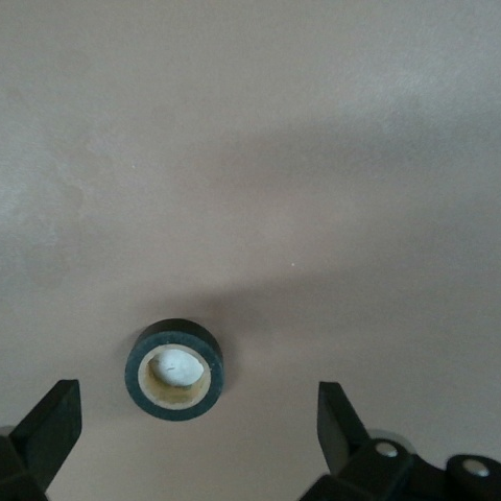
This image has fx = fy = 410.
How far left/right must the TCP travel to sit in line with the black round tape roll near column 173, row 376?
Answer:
1.9 centimetres to the left
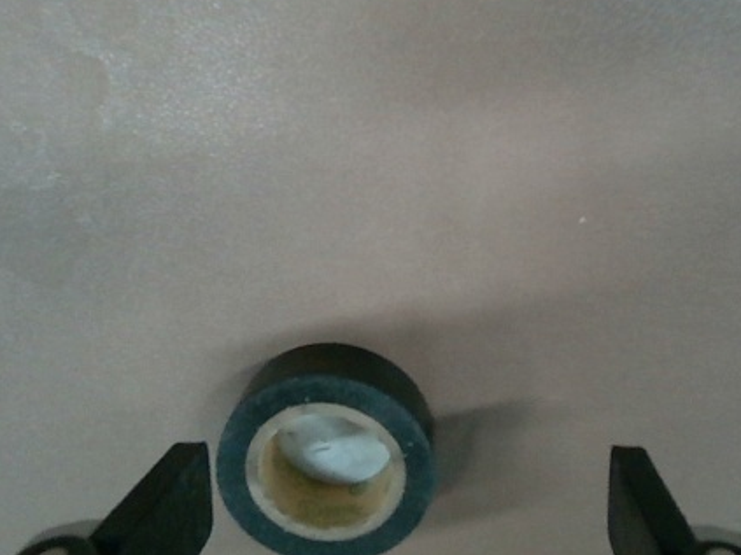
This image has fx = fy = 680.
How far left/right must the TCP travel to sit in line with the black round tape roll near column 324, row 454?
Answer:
2.4 centimetres to the left
